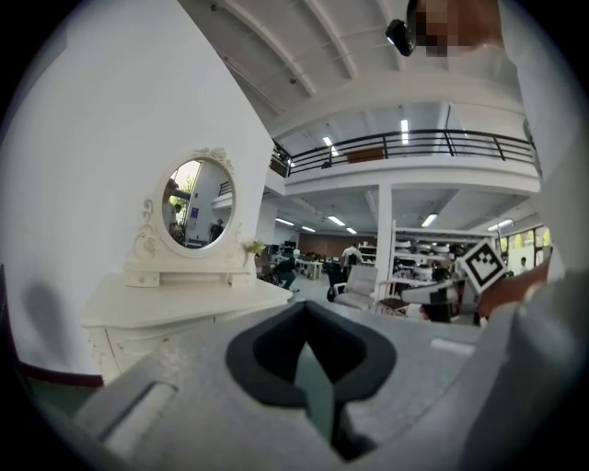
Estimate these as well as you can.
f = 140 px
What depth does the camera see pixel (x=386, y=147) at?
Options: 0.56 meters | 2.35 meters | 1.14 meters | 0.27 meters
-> 2.35 meters
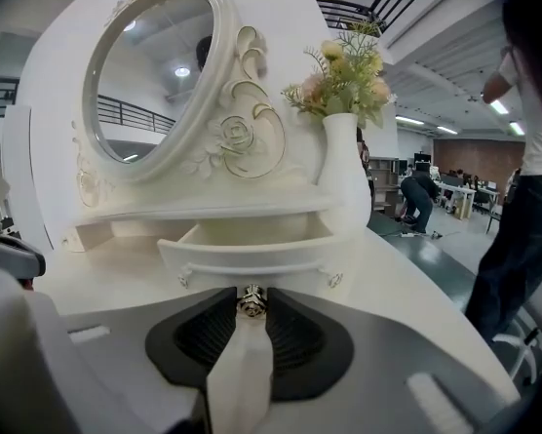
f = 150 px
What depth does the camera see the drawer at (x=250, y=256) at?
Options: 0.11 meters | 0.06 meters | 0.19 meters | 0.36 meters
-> 0.11 meters
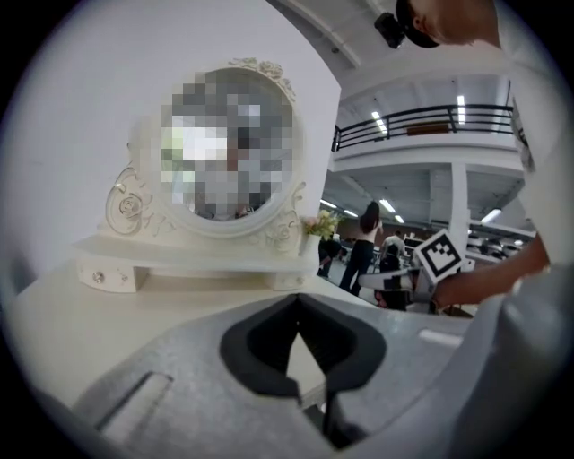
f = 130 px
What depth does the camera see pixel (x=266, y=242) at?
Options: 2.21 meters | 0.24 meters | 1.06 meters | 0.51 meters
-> 0.51 meters
